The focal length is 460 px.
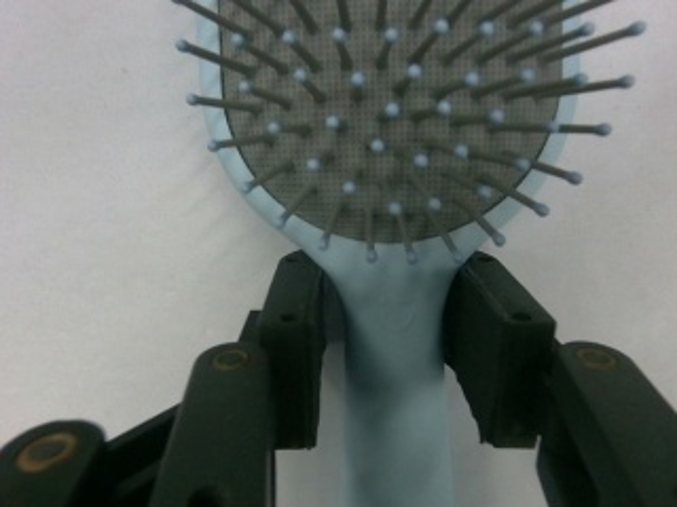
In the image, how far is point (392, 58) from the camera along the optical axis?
7.9cm

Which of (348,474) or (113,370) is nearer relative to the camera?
(348,474)

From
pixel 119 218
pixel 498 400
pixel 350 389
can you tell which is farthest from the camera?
pixel 119 218

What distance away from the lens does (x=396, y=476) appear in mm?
90

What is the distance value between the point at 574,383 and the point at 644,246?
0.223ft

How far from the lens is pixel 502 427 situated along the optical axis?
0.243ft

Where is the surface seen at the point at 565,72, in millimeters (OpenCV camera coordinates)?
(40, -32, 80)

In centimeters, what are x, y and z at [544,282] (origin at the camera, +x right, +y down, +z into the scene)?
(5.1, 0.7, 11.3)

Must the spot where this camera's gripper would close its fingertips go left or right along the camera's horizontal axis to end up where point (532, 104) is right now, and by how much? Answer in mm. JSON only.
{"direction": "right", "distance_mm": 22}

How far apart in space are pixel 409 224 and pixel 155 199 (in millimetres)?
64

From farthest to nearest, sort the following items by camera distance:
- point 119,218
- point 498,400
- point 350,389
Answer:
point 119,218 > point 350,389 > point 498,400

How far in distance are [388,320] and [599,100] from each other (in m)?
0.073

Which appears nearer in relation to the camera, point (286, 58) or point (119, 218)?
point (286, 58)

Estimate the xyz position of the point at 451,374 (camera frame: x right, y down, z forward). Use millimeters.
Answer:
(25, 27, 100)

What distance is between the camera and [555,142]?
8.0cm

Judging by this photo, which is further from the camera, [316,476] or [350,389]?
[316,476]

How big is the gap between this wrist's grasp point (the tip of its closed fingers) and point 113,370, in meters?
0.074

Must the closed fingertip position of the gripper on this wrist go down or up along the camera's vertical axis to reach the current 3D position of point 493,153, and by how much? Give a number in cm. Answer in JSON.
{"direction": "up", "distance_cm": 2.5}

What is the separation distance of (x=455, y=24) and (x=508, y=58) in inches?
0.42

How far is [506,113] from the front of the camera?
0.080m

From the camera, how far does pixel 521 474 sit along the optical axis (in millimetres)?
121

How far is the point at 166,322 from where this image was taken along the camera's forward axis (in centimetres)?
11.7

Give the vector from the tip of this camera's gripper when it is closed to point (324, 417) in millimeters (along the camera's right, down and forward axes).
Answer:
(-15, 36, 8)

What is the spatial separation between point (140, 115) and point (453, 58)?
7.4 centimetres

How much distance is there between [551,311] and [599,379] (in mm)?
55

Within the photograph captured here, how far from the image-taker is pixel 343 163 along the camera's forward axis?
8.3 centimetres

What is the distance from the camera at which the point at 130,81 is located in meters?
0.108
